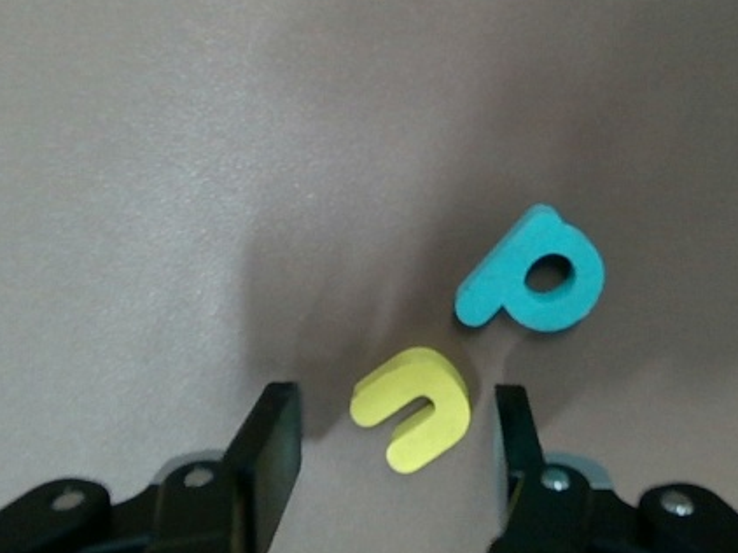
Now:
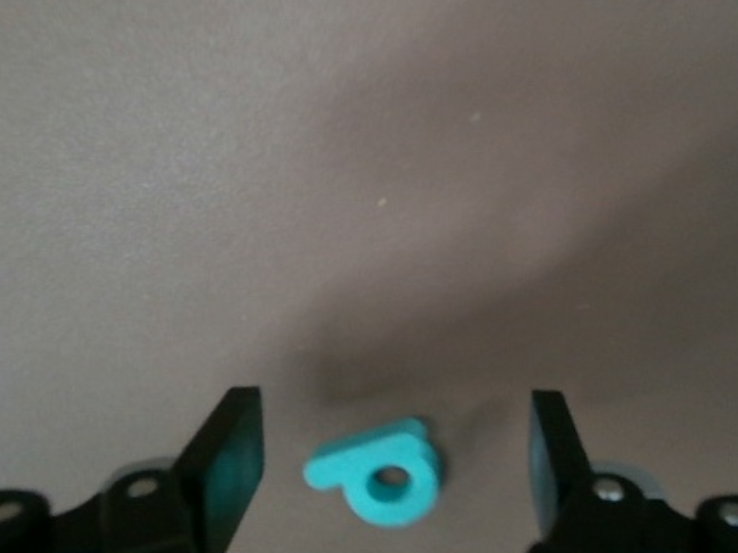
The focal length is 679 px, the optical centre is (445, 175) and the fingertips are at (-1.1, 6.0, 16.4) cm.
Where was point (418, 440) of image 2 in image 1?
[556, 218]
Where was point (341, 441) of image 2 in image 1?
[483, 261]
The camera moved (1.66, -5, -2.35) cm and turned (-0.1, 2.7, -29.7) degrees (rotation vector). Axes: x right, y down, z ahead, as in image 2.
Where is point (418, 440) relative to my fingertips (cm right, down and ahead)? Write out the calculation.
Match in image 1: (556, 218)
Lens distortion: small
Corrected for the turn = (556, 218) rotated by (0.1, -2.7, 29.7) degrees = (489, 258)
Parallax in y = 258 - 440 = -182 px
Pixels from centre = 258 - 175 = 83 px
Depth = (focal length * move down - pixels from centre * move ahead) / parallax = (679 * (-5) - 83 * (-2.35)) / (-182) = (-3395 - (-195.05)) / (-182) = -3199.95 / (-182) = 17.6 cm
Right of the camera = (x - centre x) * depth / focal length = (418 - 445) * 17.6 / 679 = -0.7 cm
Down from the camera = (y - centre y) * depth / focal length = (440 - 175) * 17.6 / 679 = 6.9 cm
From the fingertips = (right, down, depth) - fingertips = (-0.7, 6.9, 17.6) - (-1.1, 6.0, 16.4) = (0.4, 0.9, 1.2) cm
Would closing now pinch that exact spot? maybe
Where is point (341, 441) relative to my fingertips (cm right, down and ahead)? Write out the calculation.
Match in image 1: (483, 261)
Lens distortion: small
Corrected for the turn = (483, 261) rotated by (0.1, -2.7, 29.7) degrees = (405, 259)
Parallax in y = 259 - 441 = -182 px
Pixels from centre = 259 - 175 = 84 px
Depth = (focal length * move down - pixels from centre * move ahead) / parallax = (679 * (-5) - 84 * (-2.35)) / (-182) = (-3395 - (-197.4)) / (-182) = -3197.6 / (-182) = 17.6 cm
Right of the camera = (x - centre x) * depth / focal length = (341 - 445) * 17.6 / 679 = -2.7 cm
Down from the camera = (y - centre y) * depth / focal length = (441 - 175) * 17.6 / 679 = 6.9 cm
From the fingertips = (right, down, depth) - fingertips = (-2.7, 6.9, 17.6) - (-1.1, 6.0, 16.4) = (-1.6, 0.9, 1.2) cm
Would closing now pinch that exact spot? maybe
